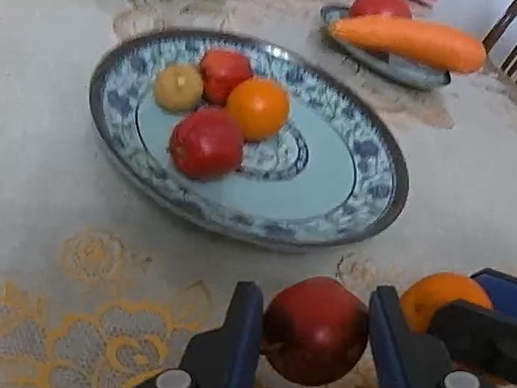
To close the gap between the carrot and the small yellowish round fruit at x=177, y=86 by moving only the small yellowish round fruit at x=177, y=86, which way should the arm slide it in the image, left or right? -> right
Which side edge of the image does the carrot manage to be nearer to than the small yellowish round fruit at x=177, y=86, left or right? -> right
With focus locked on the small yellowish round fruit at x=177, y=86, does the red apple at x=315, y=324 sit behind the focus or in front of the focus? -> in front of the focus
